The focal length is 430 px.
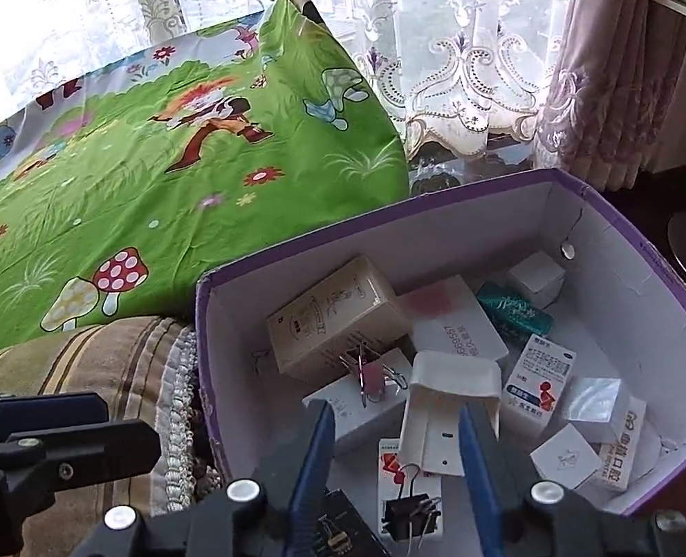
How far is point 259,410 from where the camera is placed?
12.10 inches

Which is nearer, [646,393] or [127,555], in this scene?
[127,555]

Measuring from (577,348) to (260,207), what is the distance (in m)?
0.296

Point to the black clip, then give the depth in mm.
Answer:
(409,517), 233 mm

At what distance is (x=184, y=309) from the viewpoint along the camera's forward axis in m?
0.302

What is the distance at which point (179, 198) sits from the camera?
0.375 meters

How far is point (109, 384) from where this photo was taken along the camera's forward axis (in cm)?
18.7

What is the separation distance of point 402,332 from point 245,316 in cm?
12.1

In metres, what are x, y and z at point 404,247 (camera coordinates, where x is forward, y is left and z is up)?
(0.332, -0.048, 0.024)

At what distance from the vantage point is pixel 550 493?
0.067 meters

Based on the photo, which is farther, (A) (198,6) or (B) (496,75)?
(B) (496,75)

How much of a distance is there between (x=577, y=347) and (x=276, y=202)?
28.5 centimetres

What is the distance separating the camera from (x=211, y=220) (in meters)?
0.344

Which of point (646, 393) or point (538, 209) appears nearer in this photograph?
point (646, 393)

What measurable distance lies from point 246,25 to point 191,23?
0.125 meters

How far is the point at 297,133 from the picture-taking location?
40.4cm

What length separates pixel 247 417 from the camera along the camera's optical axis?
275 mm

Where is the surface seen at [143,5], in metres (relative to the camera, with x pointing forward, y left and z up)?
(0.618, 0.393, 0.511)
